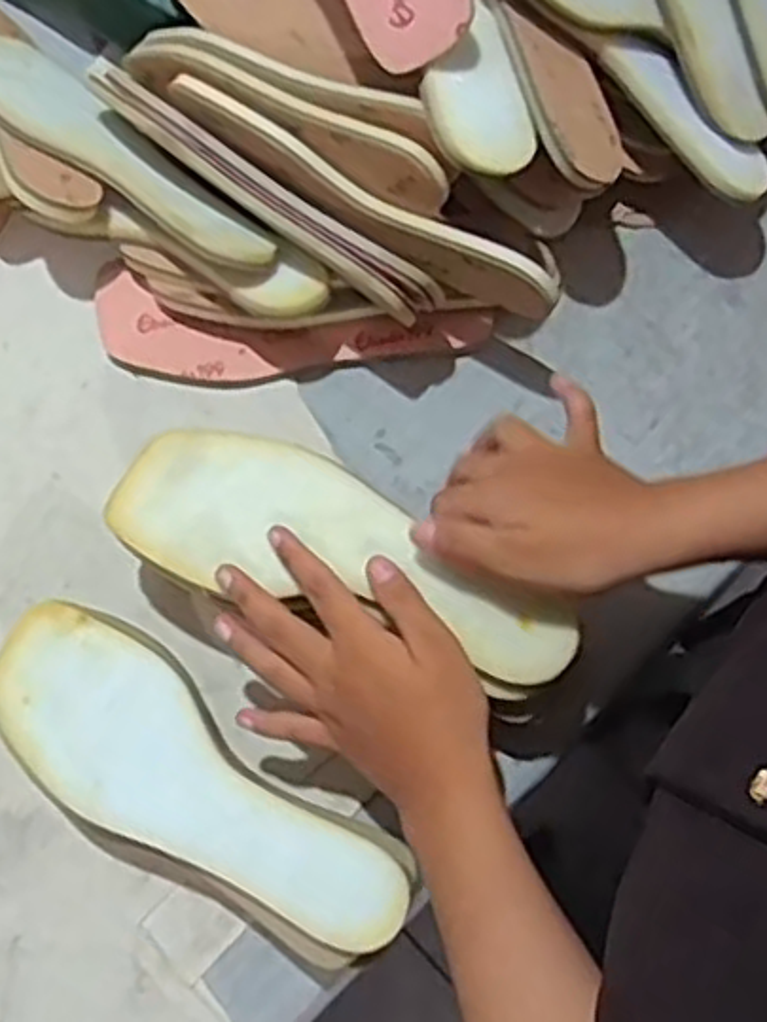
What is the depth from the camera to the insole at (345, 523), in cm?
52.7
